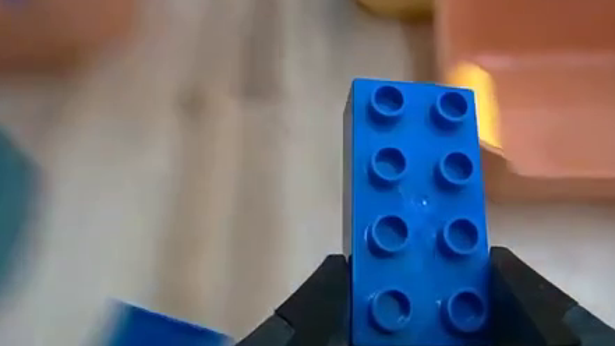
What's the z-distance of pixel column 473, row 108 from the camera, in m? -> 0.109m
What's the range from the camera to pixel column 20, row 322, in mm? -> 297mm
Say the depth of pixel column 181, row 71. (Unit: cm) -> 38.1cm
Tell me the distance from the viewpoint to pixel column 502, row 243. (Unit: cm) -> 26.6cm
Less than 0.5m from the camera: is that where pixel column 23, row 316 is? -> yep
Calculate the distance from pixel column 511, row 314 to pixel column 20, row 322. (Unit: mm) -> 320mm
